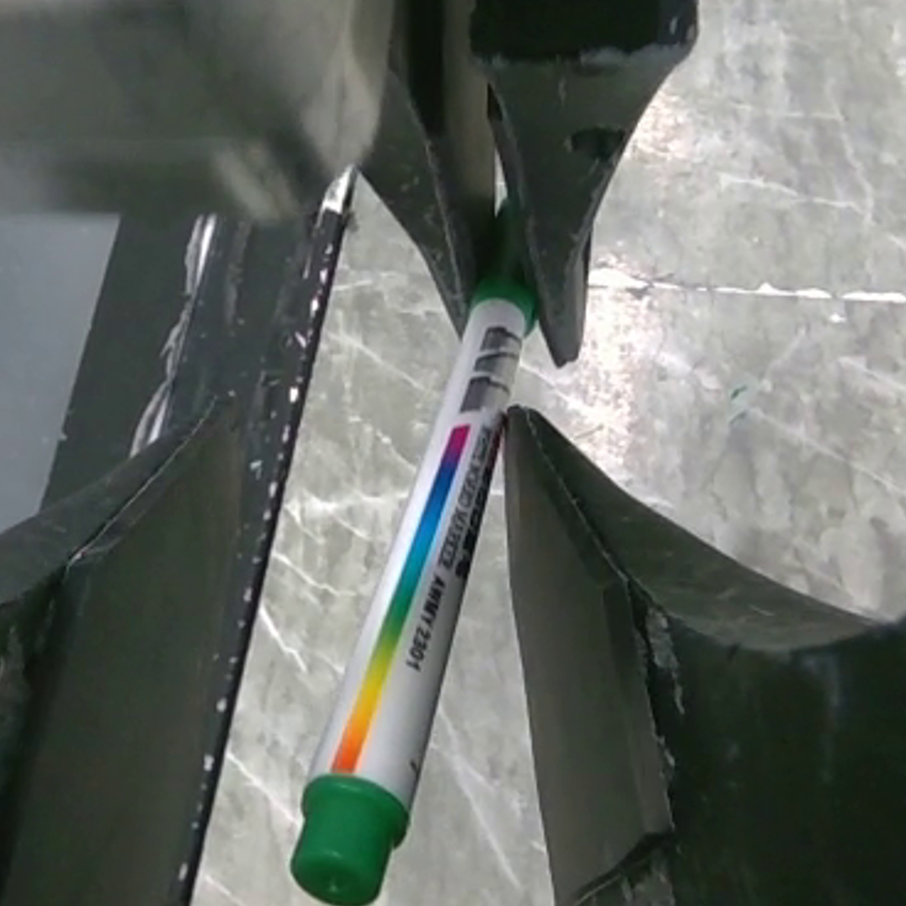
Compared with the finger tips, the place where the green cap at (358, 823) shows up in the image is lower.
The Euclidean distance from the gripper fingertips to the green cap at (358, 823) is 0.07 m.
